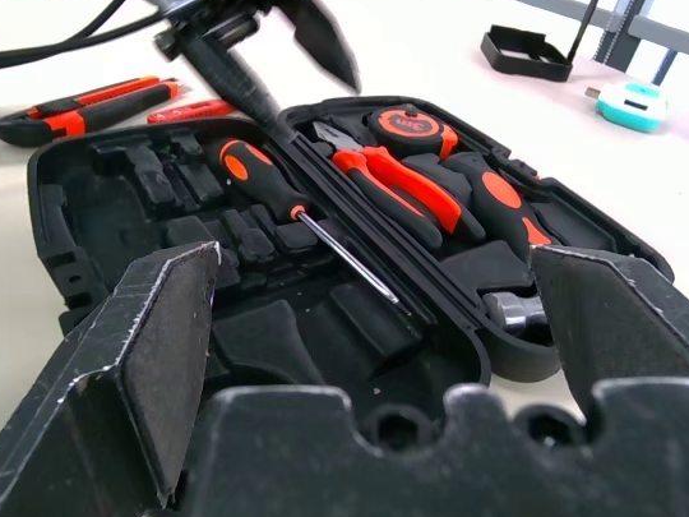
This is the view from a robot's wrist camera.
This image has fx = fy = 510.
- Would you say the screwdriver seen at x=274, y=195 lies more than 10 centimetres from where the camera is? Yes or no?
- yes
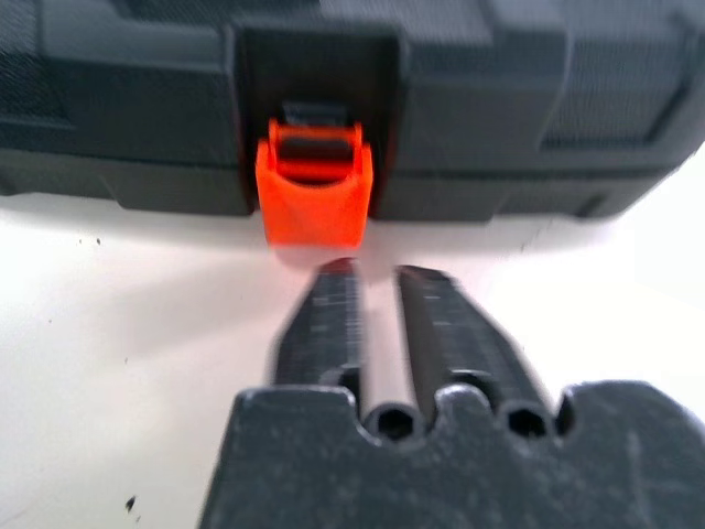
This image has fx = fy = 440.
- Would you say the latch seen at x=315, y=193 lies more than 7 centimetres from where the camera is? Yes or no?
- yes
